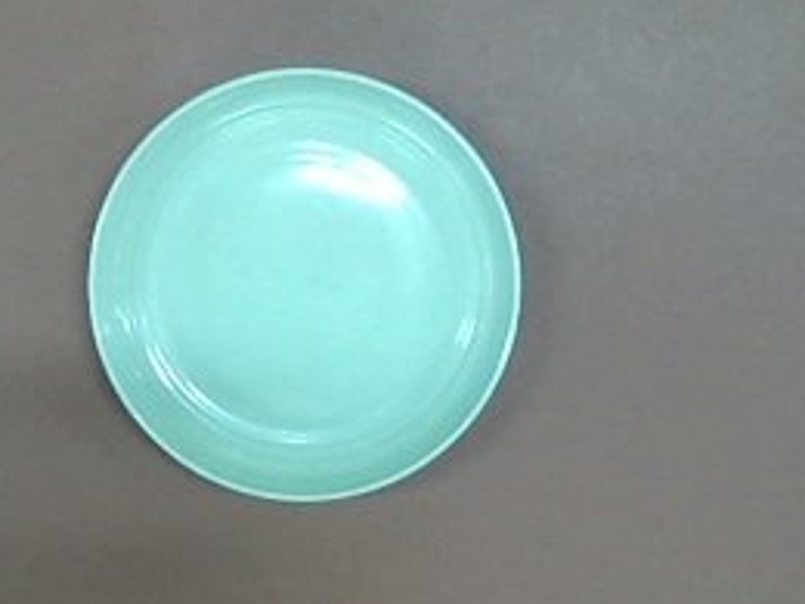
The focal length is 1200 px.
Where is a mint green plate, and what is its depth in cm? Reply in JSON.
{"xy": [304, 271], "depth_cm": 56.9}
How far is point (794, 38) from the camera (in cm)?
54.2
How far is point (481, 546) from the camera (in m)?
0.59
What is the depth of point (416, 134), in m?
0.55
